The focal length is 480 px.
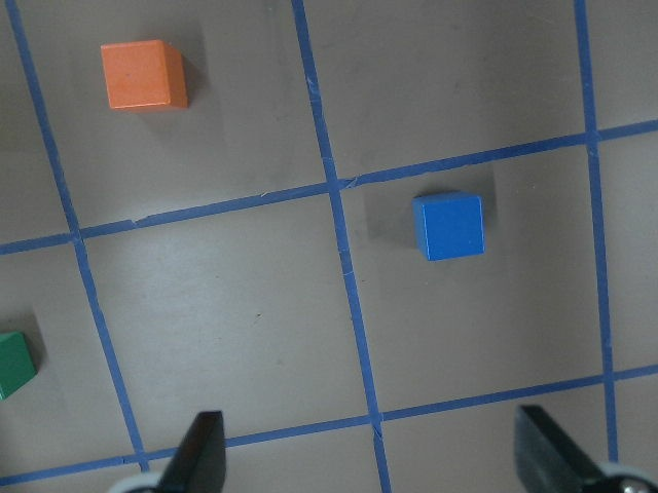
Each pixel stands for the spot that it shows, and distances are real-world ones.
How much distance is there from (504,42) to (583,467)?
15.11 inches

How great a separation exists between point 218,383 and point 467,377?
24.5 cm

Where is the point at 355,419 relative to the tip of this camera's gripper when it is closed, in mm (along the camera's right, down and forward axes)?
(12, 116, 320)

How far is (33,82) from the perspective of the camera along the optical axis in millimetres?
416

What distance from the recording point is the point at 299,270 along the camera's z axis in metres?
0.449

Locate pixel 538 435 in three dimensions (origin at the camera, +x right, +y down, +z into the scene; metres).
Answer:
(0.056, 0.051, 0.129)

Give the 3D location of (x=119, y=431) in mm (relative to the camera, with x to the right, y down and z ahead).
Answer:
(-215, 188, 485)

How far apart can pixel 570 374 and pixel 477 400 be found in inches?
3.68

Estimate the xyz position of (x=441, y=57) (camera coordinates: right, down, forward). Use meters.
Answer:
(0.095, -0.163, 0.410)

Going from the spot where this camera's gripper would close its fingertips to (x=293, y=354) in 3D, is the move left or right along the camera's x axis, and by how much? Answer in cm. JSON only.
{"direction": "left", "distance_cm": 4.8}

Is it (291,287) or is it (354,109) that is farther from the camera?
(291,287)

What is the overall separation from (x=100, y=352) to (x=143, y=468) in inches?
5.22

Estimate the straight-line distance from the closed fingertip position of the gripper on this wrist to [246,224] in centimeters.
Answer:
30.5

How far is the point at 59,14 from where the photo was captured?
0.405 m

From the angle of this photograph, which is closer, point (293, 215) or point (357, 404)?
point (293, 215)

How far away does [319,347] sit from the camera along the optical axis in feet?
1.525

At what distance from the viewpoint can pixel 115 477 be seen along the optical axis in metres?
0.495

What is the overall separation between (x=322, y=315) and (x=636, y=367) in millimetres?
313

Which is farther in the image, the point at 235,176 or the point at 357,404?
the point at 357,404

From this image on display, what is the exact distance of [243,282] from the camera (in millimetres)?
452

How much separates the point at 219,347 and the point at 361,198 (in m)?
0.199

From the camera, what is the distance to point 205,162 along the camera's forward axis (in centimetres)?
42.9

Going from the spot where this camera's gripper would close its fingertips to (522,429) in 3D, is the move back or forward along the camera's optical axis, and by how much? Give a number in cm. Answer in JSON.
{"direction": "back", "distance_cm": 2.1}

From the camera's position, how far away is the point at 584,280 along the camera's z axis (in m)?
0.450

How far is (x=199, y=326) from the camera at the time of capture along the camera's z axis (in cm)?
46.1
